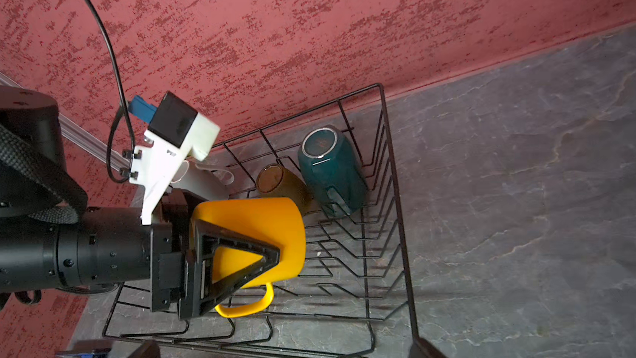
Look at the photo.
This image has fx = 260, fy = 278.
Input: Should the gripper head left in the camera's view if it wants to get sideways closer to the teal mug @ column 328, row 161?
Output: no
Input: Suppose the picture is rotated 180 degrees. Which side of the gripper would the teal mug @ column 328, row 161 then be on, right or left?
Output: left
